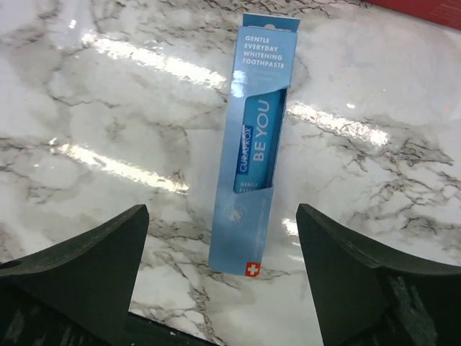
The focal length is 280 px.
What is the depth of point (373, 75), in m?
0.20
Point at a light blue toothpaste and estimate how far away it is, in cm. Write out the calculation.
Location: (261, 107)
Opposite edges: (249, 191), (263, 94)
Span in the image = √((263 − 249)² + (191 − 94)²) = 98 px
Real span ≈ 6.3 cm
Depth = focal length × real span / span in the image = 280 × 6.3 / 98 = 18.0 cm
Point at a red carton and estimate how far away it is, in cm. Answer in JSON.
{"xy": [444, 12], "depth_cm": 17.9}
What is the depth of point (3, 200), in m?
0.23
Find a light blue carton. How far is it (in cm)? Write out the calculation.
Location: (266, 37)
Opposite edges: (233, 274), (270, 15)
Span in the image = √((270 − 233)² + (274 − 15)²) = 262 px
Real span ≈ 16.7 cm
Depth = focal length × real span / span in the image = 280 × 16.7 / 262 = 17.8 cm
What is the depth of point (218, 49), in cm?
20.3
